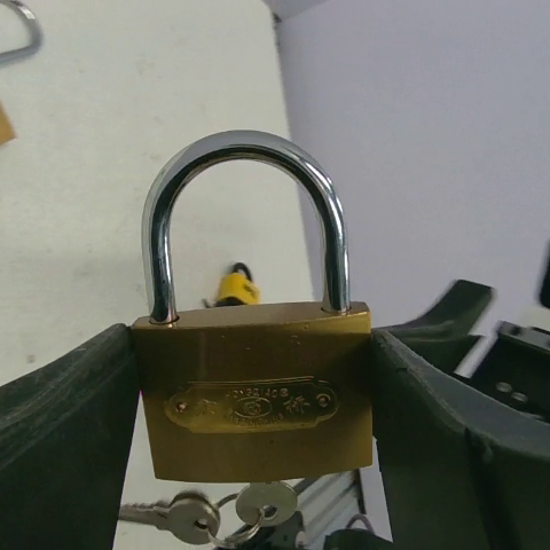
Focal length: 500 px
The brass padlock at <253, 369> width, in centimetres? I'd estimate 6.0 centimetres.
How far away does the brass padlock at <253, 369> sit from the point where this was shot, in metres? The brass padlock at <253, 369> sits about 0.135 metres away.
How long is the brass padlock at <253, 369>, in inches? Around 3.8 inches long.
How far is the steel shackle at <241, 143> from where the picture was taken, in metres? I'd say 0.123 metres.
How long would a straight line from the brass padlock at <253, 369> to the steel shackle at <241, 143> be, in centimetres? ~5.9 centimetres
